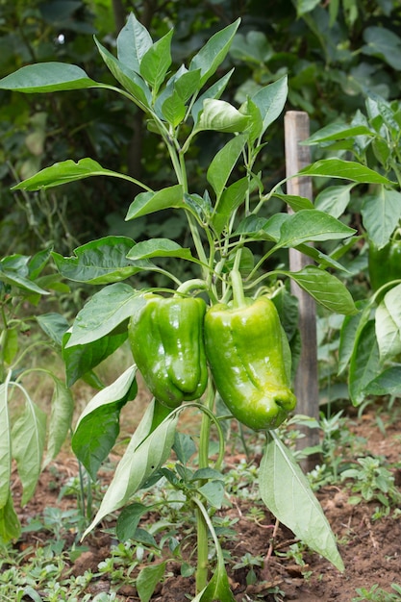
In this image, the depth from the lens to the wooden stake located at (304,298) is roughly 48.1 inches.
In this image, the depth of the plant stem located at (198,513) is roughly 38.0 inches.
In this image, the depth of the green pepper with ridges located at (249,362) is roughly 36.4 inches.
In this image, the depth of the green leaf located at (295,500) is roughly 36.4 inches.
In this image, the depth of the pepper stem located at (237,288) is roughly 36.9 inches.
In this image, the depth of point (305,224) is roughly 36.2 inches.
